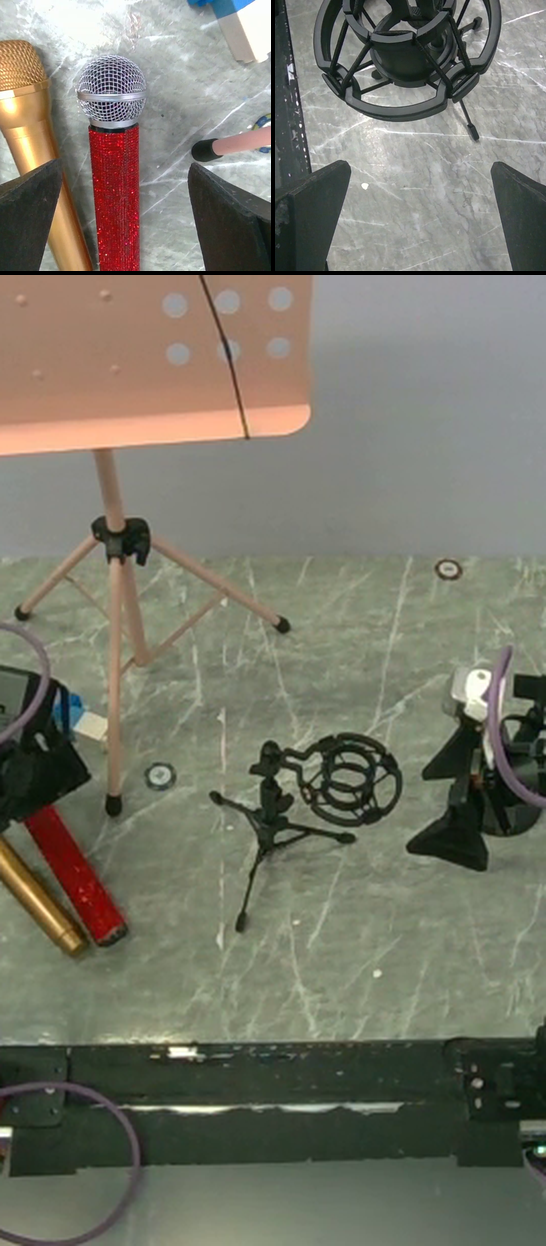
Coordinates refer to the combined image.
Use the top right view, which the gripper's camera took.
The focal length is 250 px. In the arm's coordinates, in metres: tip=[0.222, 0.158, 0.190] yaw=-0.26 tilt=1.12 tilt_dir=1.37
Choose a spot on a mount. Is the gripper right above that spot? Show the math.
Mount: at (404, 57)
Going straight down, the gripper lands at: (442, 184)
Gap right in the image ≈ 0.001 m
Gap up in the image ≈ 0.046 m
Image right, in the arm's axes = (cos(yaw), sin(yaw)) = (cos(-0.26), sin(-0.26)) = (0.966, -0.257)
Image up, in the arm's axes = (-sin(yaw), cos(yaw)) = (0.257, 0.966)
Move = gap right × image right + gap up × image up = 0.001 × (0.966, -0.257) + 0.046 × (0.257, 0.966) = (0.013, 0.044) m
Goal = tip + move = (0.222, 0.158) + (0.013, 0.044) = (0.235, 0.202) m
Length of the move = √(0.013² + 0.044²) = 0.046 m
Lined up (within 0.02 m)? 0.046 ≥ 0.02, so no
